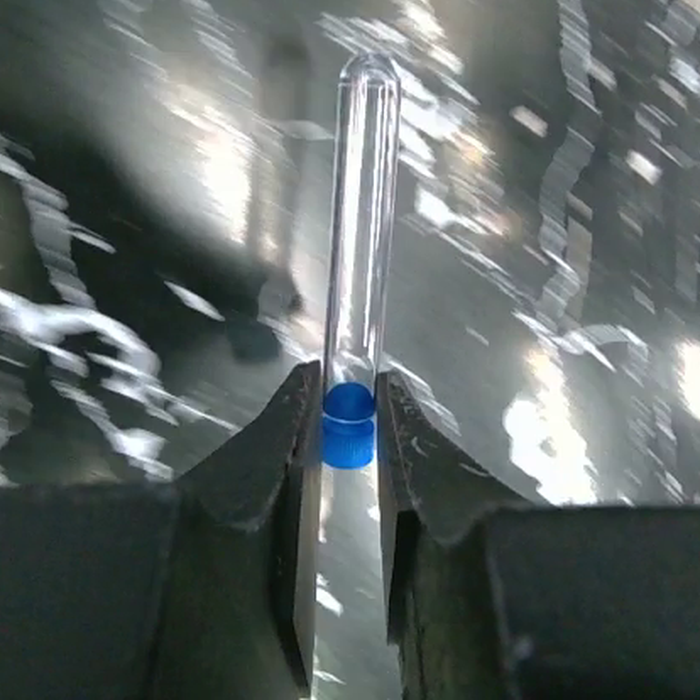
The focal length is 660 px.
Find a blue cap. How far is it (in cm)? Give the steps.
Position in the image: (350, 403)
Endpoints: (348, 382), (348, 469)
Apparent size = 469 − 382 = 87 px
Actual size ≈ 1.8 cm
Depth = focal length × actual size ÷ apparent size = 660 × 1.8 ÷ 87 = 13.7 cm
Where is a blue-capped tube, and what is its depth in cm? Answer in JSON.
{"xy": [369, 87], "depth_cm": 12.0}
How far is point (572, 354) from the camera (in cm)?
21.8
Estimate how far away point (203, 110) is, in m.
0.144
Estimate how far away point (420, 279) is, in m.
0.183
